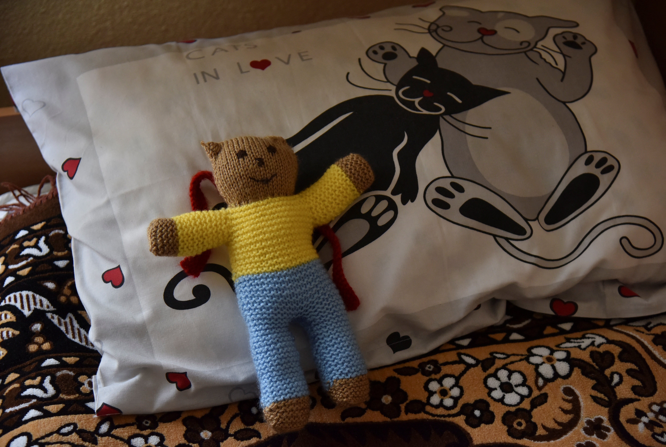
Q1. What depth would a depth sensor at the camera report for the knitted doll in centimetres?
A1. About 55.9 centimeters

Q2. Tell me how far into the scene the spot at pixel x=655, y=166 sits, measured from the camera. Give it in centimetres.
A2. About 65.2 centimeters

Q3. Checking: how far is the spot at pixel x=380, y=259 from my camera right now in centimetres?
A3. About 61.6 centimeters

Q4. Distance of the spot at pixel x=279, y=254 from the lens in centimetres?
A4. About 56.1 centimeters

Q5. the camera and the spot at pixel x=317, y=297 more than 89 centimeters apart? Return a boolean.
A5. False

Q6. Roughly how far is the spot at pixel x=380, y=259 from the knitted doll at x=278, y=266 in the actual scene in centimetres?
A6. About 11.6 centimeters

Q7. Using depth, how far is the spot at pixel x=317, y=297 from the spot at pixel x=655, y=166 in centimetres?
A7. About 40.3 centimeters

